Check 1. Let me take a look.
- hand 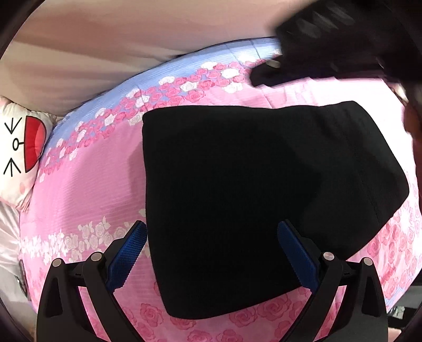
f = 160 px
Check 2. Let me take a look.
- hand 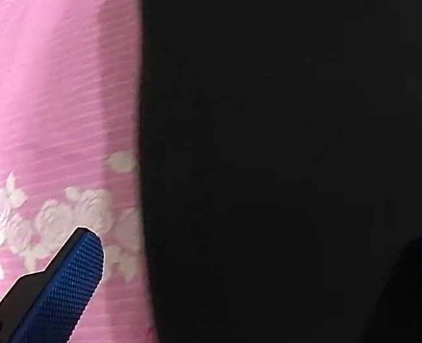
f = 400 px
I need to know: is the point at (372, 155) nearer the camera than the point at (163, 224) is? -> Yes.
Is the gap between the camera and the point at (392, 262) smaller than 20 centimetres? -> Yes.
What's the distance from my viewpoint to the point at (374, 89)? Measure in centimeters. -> 12.8
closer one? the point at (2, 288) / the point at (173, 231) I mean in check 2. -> point at (173, 231)
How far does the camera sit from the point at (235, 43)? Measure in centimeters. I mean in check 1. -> 32.3
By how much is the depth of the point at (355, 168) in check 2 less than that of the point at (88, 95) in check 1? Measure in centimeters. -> 22.4
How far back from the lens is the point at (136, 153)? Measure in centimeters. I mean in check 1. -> 23.9
